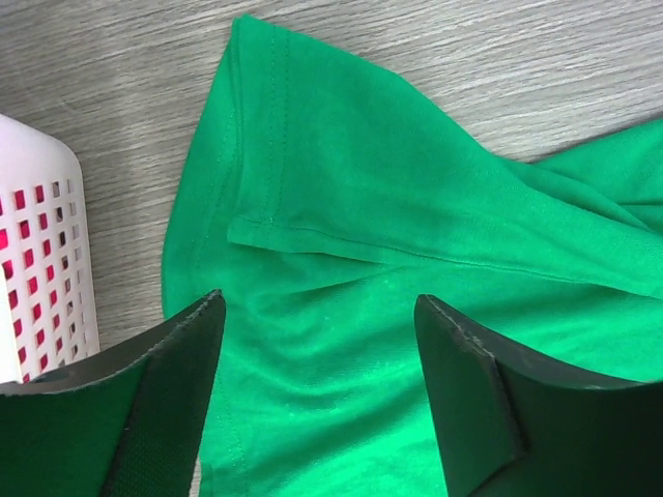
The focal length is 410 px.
- Is the fingertip distance to the white basket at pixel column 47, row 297 shorter than 8 cm?
Options: Yes | No
- No
- The distance from the gripper fingertips to the green cloth at pixel column 337, row 201 is what?
Options: 1.7 cm | 3.1 cm | 5.7 cm
- 5.7 cm
